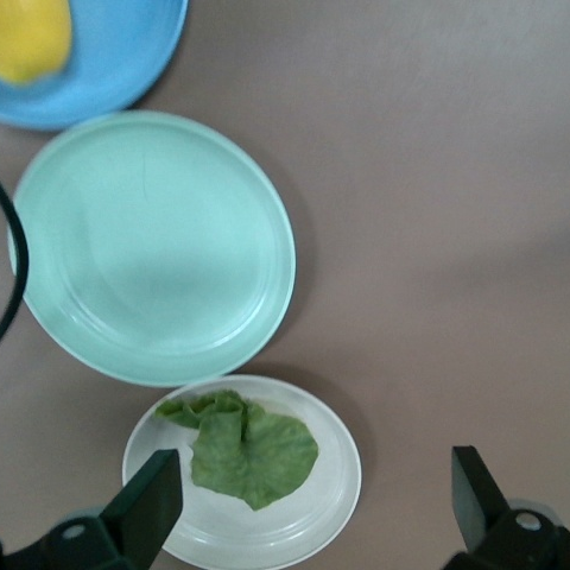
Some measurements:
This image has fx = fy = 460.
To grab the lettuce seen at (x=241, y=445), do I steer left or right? left
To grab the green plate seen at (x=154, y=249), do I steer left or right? left
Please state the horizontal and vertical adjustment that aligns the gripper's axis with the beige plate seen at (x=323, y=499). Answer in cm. 0.9cm left, then 15.7cm down
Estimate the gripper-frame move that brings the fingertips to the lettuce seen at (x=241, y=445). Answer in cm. 7.5cm left, then 9.6cm down, then 20.5cm forward
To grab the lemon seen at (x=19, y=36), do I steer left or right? left
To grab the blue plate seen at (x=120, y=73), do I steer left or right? left
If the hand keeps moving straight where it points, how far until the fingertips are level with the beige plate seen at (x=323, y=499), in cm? around 22.7cm
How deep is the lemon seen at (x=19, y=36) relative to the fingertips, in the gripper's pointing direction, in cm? around 14.5cm
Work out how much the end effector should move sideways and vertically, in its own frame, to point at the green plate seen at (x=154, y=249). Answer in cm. 13.1cm left, then 6.6cm up
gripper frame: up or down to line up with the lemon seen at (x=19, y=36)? up
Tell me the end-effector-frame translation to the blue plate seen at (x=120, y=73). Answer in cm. 13.8cm left, then 18.4cm up, then 16.0cm forward
